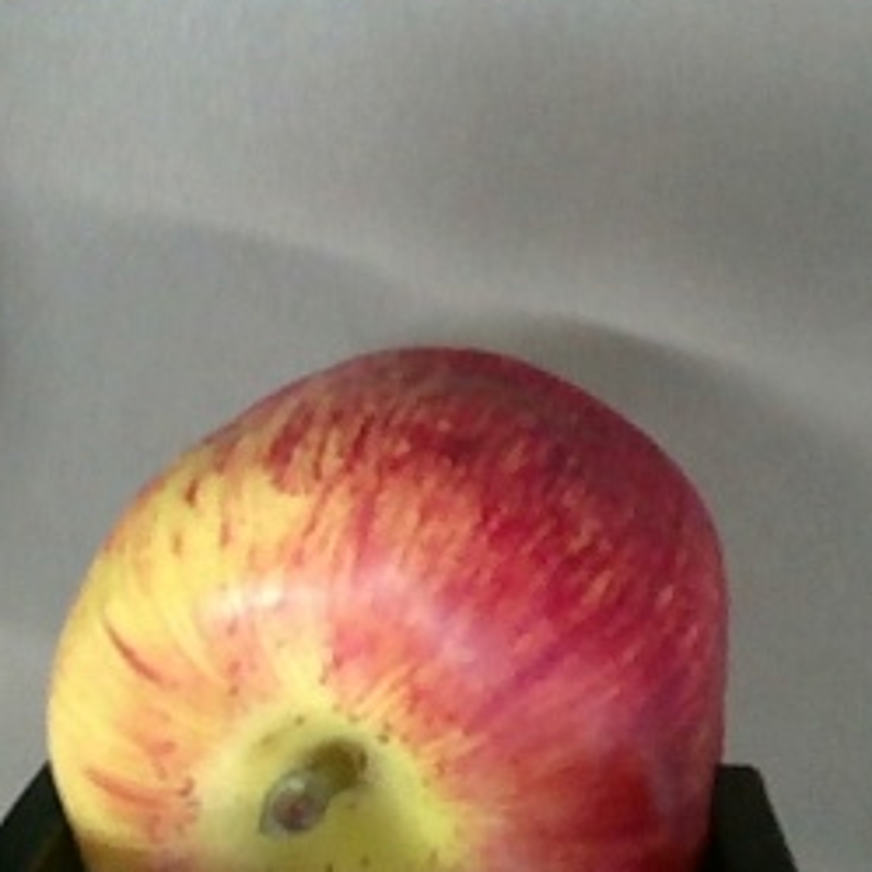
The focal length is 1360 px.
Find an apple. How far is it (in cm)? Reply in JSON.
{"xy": [383, 716], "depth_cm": 12.3}
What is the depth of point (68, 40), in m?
0.196
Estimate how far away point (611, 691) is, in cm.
12.5
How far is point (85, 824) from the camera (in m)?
0.134
